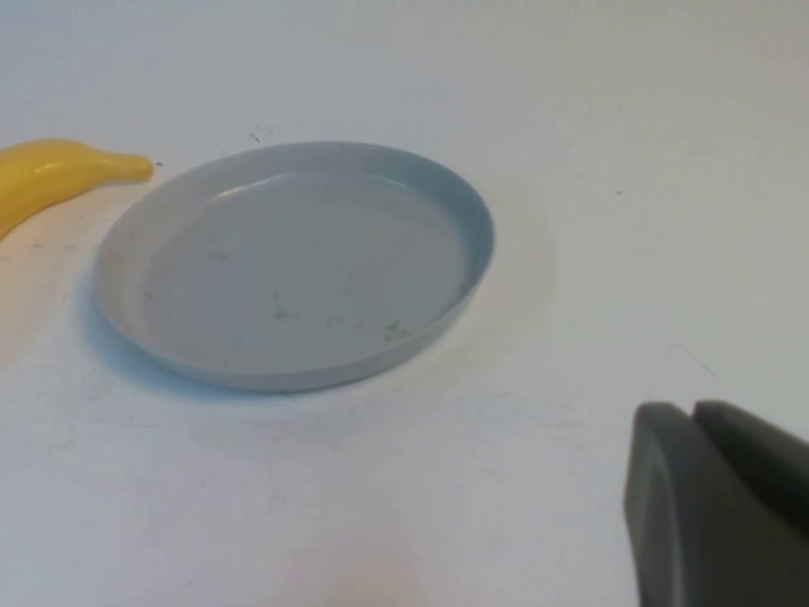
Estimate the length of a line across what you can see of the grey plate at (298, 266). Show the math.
Physical span: about 17.9 cm
Edge pixels: (97, 266), (487, 266)
Span in the image = 487 - 97 = 390 px
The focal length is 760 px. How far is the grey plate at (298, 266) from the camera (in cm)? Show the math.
Distance from the camera = focal length * physical span / span in the image = 760 * 17.9 / 390 = 34.9 cm
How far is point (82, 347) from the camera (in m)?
0.331
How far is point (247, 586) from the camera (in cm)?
24.6
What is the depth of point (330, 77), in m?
0.525
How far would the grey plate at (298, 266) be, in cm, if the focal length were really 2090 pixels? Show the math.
Distance from the camera = focal length * physical span / span in the image = 2090 * 17.9 / 390 = 95.9 cm
